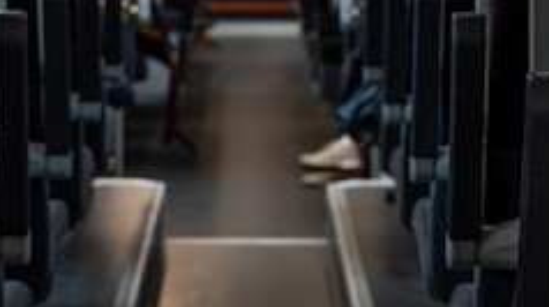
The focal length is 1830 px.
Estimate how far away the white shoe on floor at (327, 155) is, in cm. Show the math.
Opposite edges: (298, 157), (363, 157)
Physical span ≈ 28.7 cm
Apparent span = 363 - 298 = 65 px
Depth = focal length · physical span / apparent span = 1830 · 28.7 / 65 = 808.0 cm
